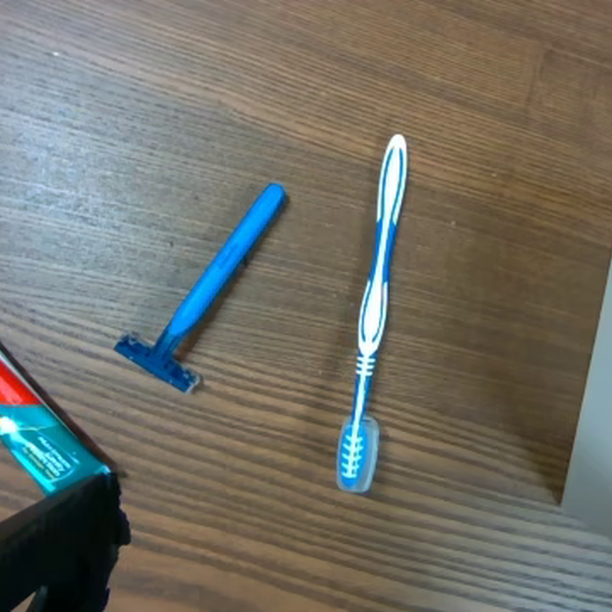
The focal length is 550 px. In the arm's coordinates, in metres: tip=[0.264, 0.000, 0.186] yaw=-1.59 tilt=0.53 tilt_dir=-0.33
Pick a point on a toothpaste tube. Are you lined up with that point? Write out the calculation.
Toothpaste tube: at (46, 449)
Where the gripper would land: (319, 389)
Error right in the image ≈ -0.126 m
Error up in the image ≈ -0.025 m
Image right, in the arm's axes = (cos(yaw), sin(yaw)) = (cos(-1.59), sin(-1.59)) = (-0.019, -1.000)
Image up, in the arm's axes = (-sin(yaw), cos(yaw)) = (1.000, -0.019)
Move = error right × image right + error up × image up = -0.126 × (-0.019, -1.000) + (-0.025) × (1.000, -0.019) = (-0.023, 0.126) m
New position = tip + move = (0.264, 0.000) + (-0.023, 0.126) = (0.241, 0.126) m
Distance to move = √((-0.023)² + 0.126²) = 0.128 m
Lined up (within 0.02 m)? 0.128 ≥ 0.02, so no
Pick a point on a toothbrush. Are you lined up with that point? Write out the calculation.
Toothbrush: at (357, 449)
Where the gripper would land: (319, 389)
Error right in the image ≈ 0.019 m
Error up in the image ≈ -0.028 m
Image right, in the arm's axes = (cos(yaw), sin(yaw)) = (cos(-1.59), sin(-1.59)) = (-0.019, -1.000)
Image up, in the arm's axes = (-sin(yaw), cos(yaw)) = (1.000, -0.019)
Move = error right × image right + error up × image up = 0.019 × (-0.019, -1.000) + (-0.028) × (1.000, -0.019) = (-0.028, -0.018) m
New position = tip + move = (0.264, 0.000) + (-0.028, -0.018) = (0.236, -0.018) m
Distance to move = √((-0.028)² + (-0.018)²) = 0.033 m
Lined up (within 0.02 m)? 0.033 ≥ 0.02, so no
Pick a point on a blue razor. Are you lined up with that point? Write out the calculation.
Blue razor: at (153, 357)
Where the gripper would land: (319, 389)
Error right in the image ≈ -0.080 m
Error up in the image ≈ 0.016 m
Image right, in the arm's axes = (cos(yaw), sin(yaw)) = (cos(-1.59), sin(-1.59)) = (-0.019, -1.000)
Image up, in the arm's axes = (-sin(yaw), cos(yaw)) = (1.000, -0.019)
Move = error right × image right + error up × image up = -0.080 × (-0.019, -1.000) + 0.016 × (1.000, -0.019) = (0.018, 0.080) m
New position = tip + move = (0.264, 0.000) + (0.018, 0.080) = (0.282, 0.080) m
Distance to move = √(0.018² + 0.080²) = 0.082 m
Lined up (within 0.02 m)? 0.082 ≥ 0.02, so no
